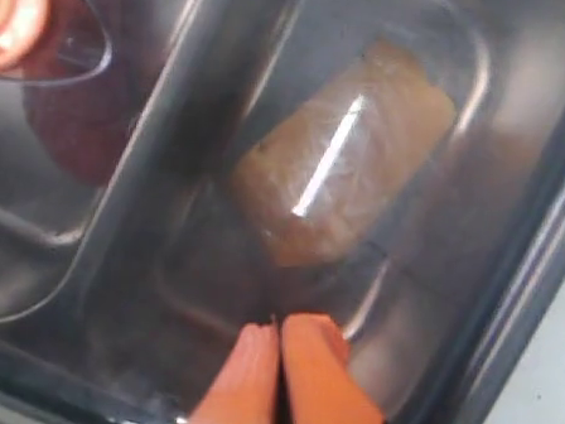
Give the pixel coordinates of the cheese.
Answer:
[343,154]

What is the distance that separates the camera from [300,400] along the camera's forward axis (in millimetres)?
88

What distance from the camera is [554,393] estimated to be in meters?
0.197

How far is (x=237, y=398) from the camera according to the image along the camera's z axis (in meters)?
0.088

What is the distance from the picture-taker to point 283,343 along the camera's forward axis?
0.105 m

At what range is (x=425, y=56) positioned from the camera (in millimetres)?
182

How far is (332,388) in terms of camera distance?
91 mm

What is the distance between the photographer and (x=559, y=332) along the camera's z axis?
195 mm

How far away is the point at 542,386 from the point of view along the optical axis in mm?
197
